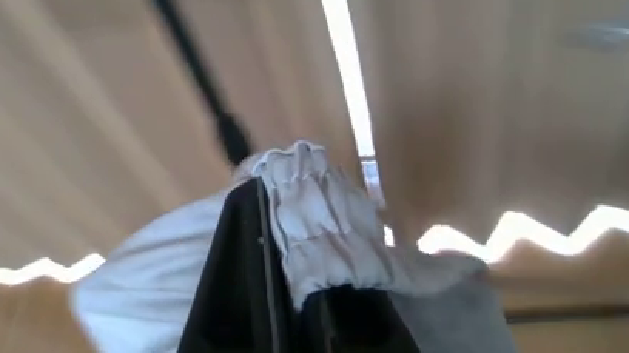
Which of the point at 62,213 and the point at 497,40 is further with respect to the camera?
the point at 62,213

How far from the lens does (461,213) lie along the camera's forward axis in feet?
3.65

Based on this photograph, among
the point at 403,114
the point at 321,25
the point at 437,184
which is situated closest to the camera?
the point at 321,25

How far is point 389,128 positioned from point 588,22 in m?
0.30

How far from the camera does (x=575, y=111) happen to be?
2.843 ft

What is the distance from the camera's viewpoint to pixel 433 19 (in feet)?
2.44

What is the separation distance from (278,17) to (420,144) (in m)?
0.36

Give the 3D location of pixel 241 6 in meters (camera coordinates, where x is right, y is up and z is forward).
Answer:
(-0.107, 0.241, 0.731)

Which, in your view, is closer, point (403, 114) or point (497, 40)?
point (497, 40)

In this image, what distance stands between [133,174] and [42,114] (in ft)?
0.71

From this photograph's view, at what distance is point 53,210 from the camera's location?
1109mm

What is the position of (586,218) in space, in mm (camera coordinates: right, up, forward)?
(547, -88, 1119)

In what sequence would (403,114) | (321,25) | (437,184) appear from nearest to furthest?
(321,25) → (403,114) → (437,184)

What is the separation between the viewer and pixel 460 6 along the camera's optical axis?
0.71 metres

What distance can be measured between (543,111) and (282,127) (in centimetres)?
42.6

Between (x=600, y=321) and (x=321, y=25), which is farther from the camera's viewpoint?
(x=600, y=321)

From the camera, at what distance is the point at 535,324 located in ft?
3.60

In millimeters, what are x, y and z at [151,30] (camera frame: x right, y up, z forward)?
(-232, 209, 709)

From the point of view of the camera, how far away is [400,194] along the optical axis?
105.2 cm

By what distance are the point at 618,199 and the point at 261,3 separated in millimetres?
811

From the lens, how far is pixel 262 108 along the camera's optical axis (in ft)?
2.89

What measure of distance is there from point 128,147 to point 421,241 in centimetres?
69.0

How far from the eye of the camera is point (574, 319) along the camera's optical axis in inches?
42.80
